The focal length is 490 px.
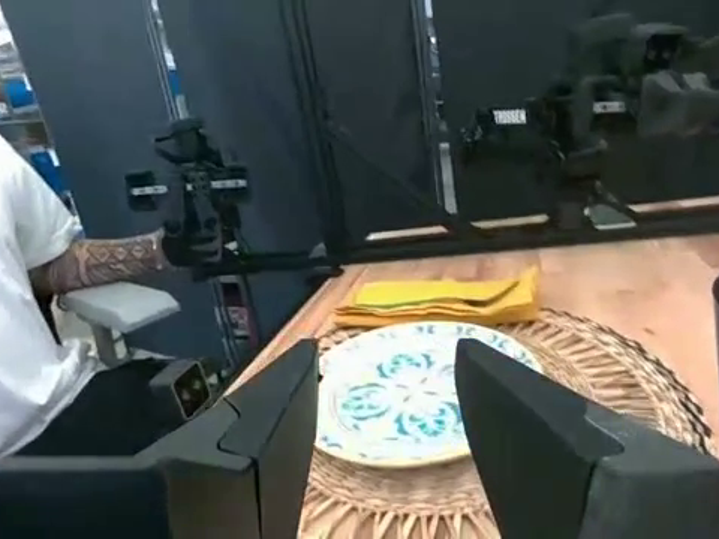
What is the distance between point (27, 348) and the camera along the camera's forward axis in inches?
22.52

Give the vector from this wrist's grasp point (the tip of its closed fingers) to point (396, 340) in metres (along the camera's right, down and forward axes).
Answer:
(0.031, 0.052, 0.379)

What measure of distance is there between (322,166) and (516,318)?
16.27 inches

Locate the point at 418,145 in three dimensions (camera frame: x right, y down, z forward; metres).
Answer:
(0.168, -0.354, 1.404)

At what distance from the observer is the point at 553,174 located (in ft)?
2.26

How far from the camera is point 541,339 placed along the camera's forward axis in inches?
18.73

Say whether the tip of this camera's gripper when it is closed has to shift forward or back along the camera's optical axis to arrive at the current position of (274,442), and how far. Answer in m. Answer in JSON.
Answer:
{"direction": "back", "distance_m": 0.047}

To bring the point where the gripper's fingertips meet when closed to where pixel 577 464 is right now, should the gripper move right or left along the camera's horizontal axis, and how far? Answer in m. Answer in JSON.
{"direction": "right", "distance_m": 0.022}

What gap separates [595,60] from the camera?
0.59m

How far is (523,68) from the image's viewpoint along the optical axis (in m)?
1.30

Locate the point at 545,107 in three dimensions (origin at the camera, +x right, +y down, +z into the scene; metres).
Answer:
(0.250, -0.218, 0.662)

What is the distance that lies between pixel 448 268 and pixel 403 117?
0.79 meters

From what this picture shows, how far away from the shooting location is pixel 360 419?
1.262ft

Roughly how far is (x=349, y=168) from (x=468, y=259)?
244 millimetres

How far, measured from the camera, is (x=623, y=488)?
54 mm

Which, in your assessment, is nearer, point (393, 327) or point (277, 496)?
point (277, 496)

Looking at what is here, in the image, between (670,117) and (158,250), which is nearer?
(670,117)

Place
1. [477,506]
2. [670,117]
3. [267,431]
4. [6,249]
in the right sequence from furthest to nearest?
[6,249], [670,117], [477,506], [267,431]

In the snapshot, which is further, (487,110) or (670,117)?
(487,110)

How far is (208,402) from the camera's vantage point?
46.3 centimetres

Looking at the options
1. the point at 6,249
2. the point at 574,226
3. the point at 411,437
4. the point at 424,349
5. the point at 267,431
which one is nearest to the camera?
the point at 267,431

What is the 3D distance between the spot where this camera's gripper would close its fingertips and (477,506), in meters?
0.24

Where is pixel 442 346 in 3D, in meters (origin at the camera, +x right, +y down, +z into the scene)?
(0.079, 0.074, 0.469)

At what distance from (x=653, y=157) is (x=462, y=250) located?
3.263 feet

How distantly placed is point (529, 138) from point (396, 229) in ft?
0.99

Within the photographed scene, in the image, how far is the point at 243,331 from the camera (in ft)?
5.94

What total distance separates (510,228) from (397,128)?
715mm
